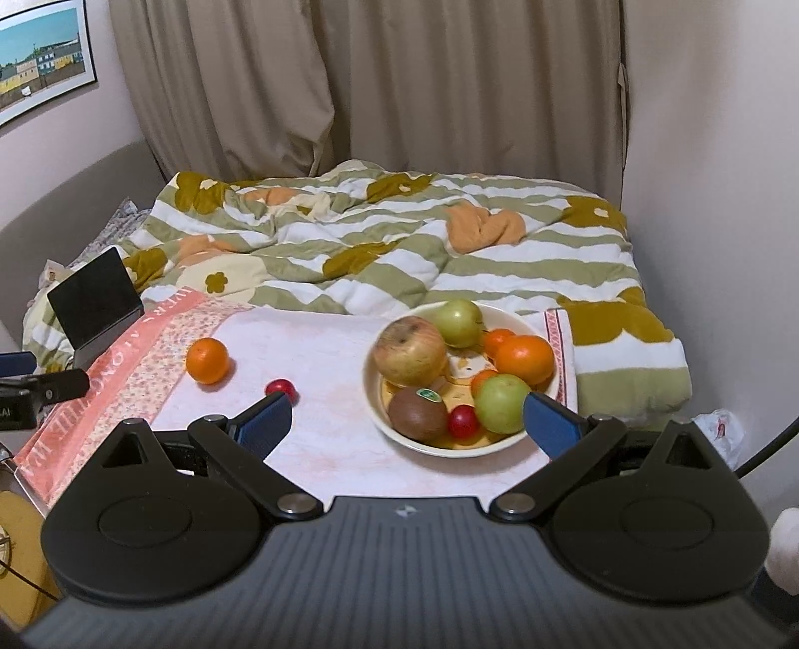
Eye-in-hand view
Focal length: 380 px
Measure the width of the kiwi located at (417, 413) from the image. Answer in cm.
5.0cm
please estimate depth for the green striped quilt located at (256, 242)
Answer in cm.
106.8cm
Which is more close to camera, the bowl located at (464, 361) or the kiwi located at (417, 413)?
the kiwi
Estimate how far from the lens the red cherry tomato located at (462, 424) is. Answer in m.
0.319m
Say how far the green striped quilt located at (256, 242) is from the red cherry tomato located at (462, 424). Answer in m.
0.951m
